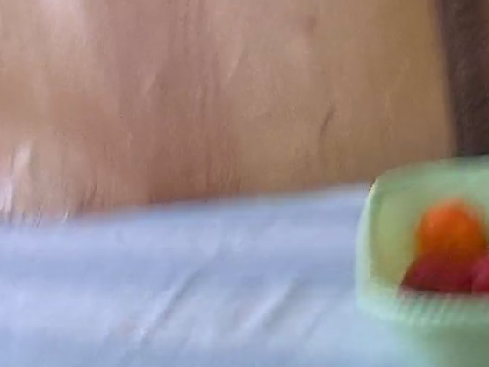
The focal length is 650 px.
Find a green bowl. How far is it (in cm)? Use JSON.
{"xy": [475, 354], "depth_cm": 20.5}
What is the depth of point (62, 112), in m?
0.570
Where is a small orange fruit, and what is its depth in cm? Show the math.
Location: (450, 226)
Endpoints: (416, 230), (486, 230)
Size in the image = 486 - 416 = 70 px
True size ≈ 3.5 cm
Distance from the camera = focal length × true size / size in the image = 650 × 3.5 / 70 = 32.5 cm
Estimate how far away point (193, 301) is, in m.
0.361
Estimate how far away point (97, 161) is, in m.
0.579
